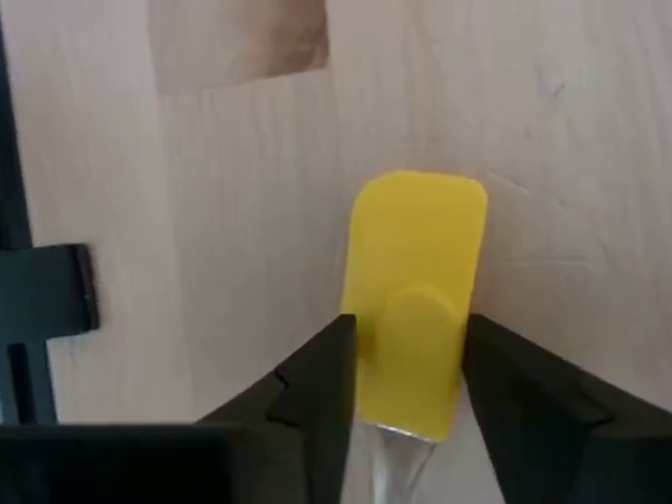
The spot at (458, 447): more than 0.06 m from the lens or not?
(a) No (b) Yes
b
how far away is the spot at (139, 216) from the camera in this shot
(a) 0.40 m (b) 0.22 m (c) 0.12 m
c
Looking at this photo, is the spot at (255, 395) farther from the camera than the spot at (356, 263)?
(a) Yes (b) No
b
Find the distance between the spot at (538, 321) and the spot at (356, 263).
(a) 0.04 m (b) 0.09 m
a
Camera distance of the spot at (538, 321)?
(a) 0.16 m (b) 0.10 m (c) 0.06 m
b
Along the viewing direction, how far away is the spot at (668, 27)?
(a) 0.17 m (b) 0.05 m (c) 0.09 m
c
